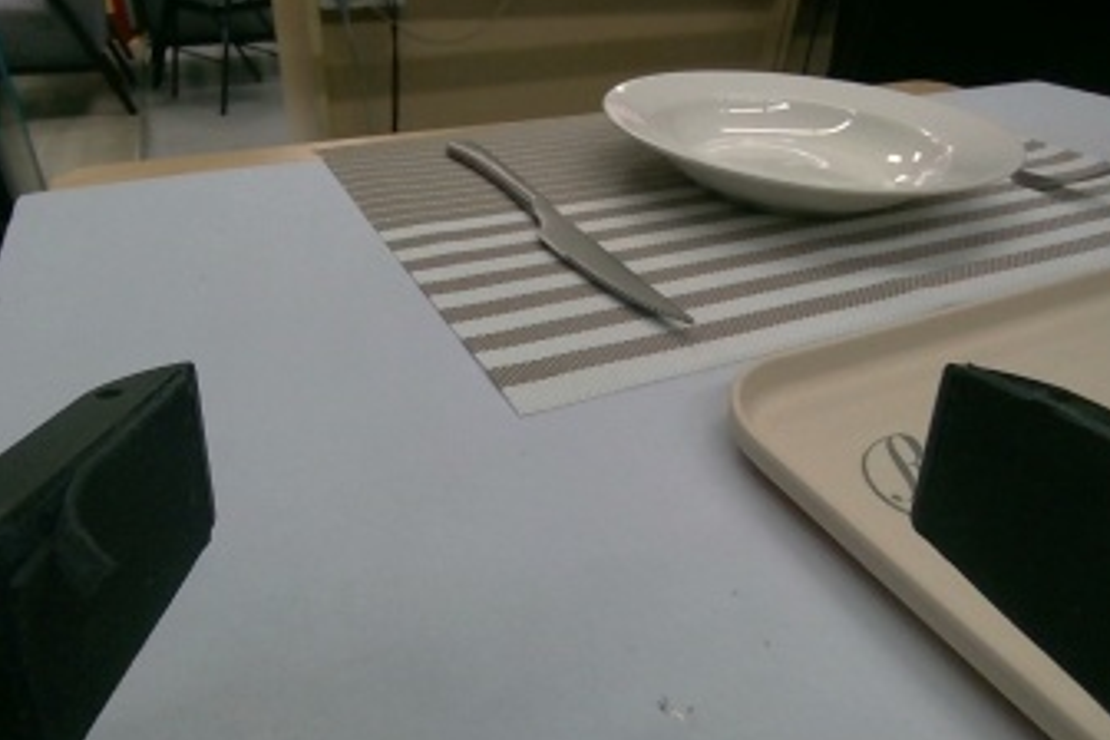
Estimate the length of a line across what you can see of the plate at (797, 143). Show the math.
Real size ≈ 19.0 cm
Edges: (612, 120), (1016, 171)
Apparent size = √((1016 - 612)² + (171 - 120)²) = 407 px
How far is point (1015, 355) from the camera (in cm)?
25.9
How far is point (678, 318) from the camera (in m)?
0.27
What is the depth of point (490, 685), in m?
0.15
